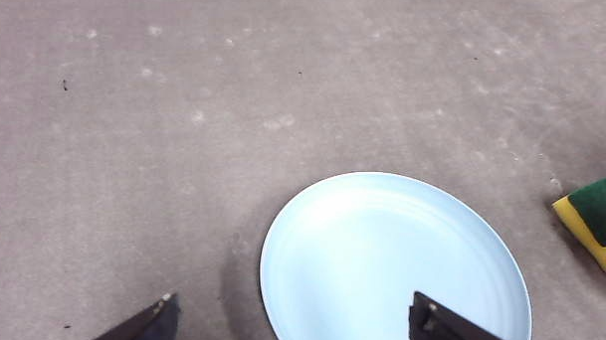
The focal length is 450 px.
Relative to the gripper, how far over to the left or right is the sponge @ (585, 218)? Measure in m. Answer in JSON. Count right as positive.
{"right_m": 0.256}

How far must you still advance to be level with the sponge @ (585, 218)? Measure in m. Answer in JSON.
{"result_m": 0.261}

